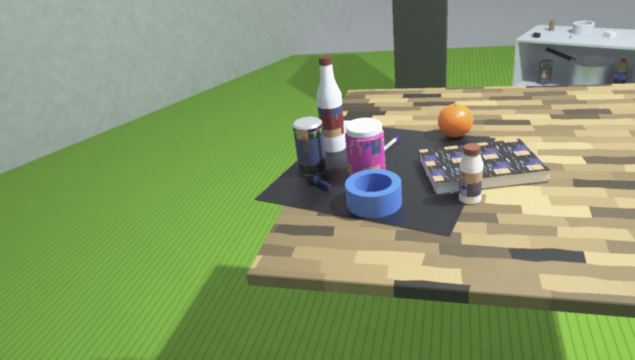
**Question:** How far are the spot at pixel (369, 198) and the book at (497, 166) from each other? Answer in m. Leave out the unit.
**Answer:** 0.298

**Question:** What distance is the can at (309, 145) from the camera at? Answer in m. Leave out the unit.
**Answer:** 1.117

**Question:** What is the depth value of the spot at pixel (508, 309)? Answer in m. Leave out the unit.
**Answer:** 2.009

